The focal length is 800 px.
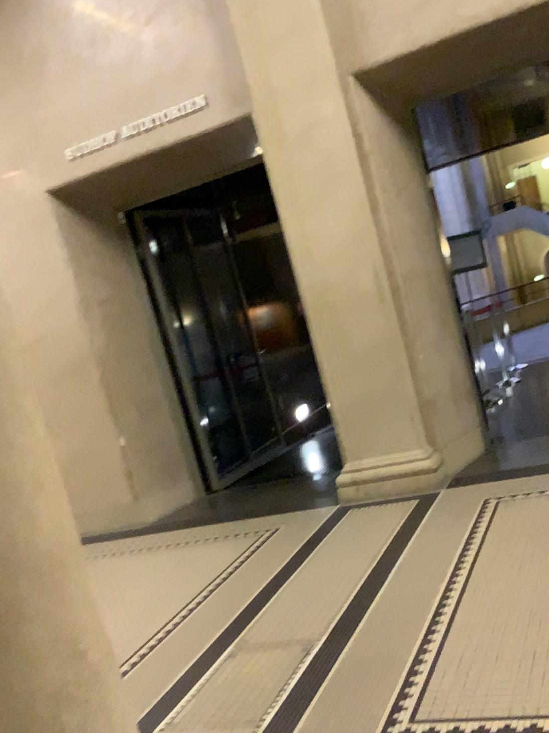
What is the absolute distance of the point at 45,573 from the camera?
6.48 ft

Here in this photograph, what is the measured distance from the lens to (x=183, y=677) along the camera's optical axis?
129 inches

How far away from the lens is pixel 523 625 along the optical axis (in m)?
2.96

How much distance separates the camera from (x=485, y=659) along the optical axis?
110 inches

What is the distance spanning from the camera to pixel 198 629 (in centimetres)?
378

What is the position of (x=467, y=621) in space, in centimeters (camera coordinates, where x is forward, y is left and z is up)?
(312, -76, -101)

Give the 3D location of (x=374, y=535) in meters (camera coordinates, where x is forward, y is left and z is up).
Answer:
(4.49, -0.56, -0.96)

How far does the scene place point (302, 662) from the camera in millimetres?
3149

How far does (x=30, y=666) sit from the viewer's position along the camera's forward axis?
1.92m

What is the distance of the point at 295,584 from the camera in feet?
13.3

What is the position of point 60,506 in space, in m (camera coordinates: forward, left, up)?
(2.07, 0.55, -0.36)

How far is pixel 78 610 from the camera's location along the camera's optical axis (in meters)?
2.06
